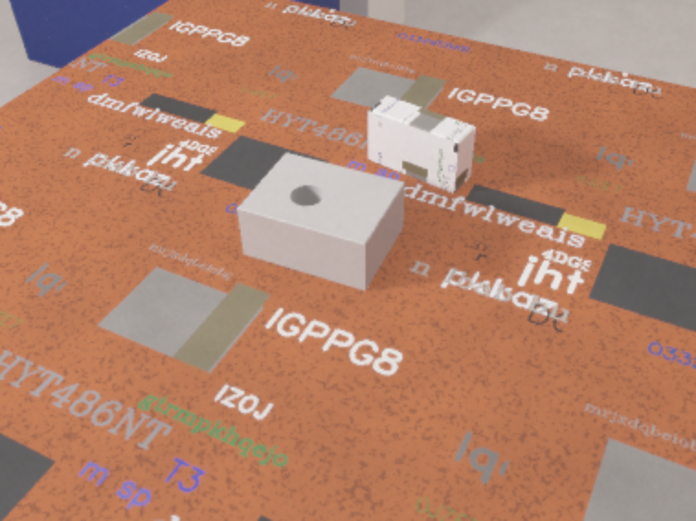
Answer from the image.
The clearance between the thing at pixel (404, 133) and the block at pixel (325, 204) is 3.6 cm.
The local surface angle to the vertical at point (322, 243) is 1 deg.
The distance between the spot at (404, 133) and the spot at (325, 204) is 7.0 cm.
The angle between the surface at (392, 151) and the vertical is 0 deg.
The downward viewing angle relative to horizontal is 43 deg.
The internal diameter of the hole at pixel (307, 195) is 1.5 cm.
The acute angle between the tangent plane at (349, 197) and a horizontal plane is 0 deg.
